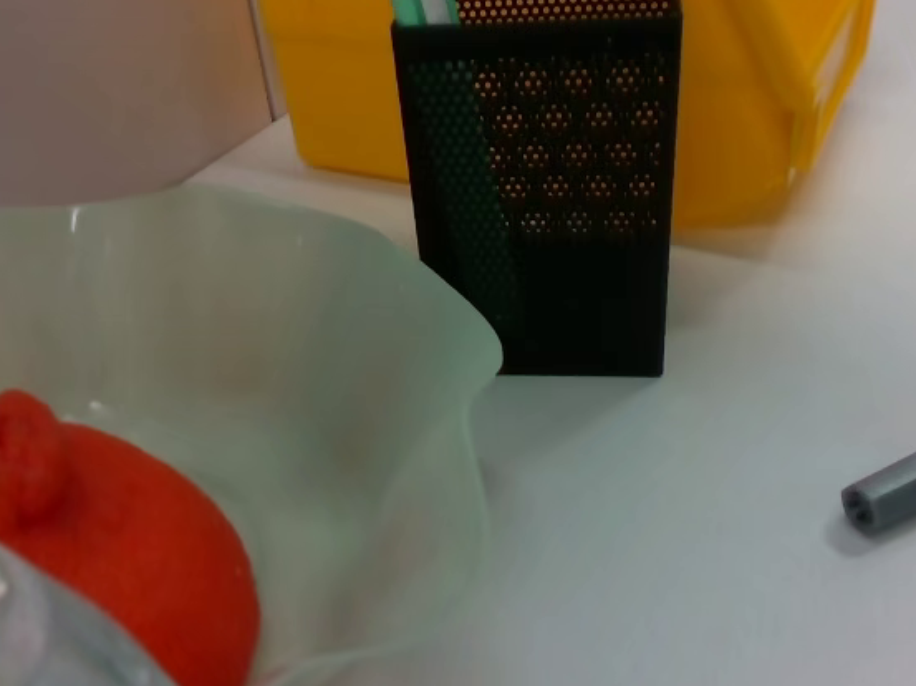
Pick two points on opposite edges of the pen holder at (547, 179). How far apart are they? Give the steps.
Actual size: about 7.0 cm
Edge pixels: (409, 178), (673, 178)
Size in pixels = 673 - 409 = 264 px
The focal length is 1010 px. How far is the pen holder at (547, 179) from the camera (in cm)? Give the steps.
Distance = focal length * actual size / size in pixels = 1010 * 7.0 / 264 = 26.8 cm
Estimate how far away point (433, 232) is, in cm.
28.3
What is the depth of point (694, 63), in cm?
32.2
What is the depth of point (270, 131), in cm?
47.1
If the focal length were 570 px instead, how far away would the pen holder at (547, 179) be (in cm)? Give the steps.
Distance = focal length * actual size / size in pixels = 570 * 7.0 / 264 = 15.1 cm
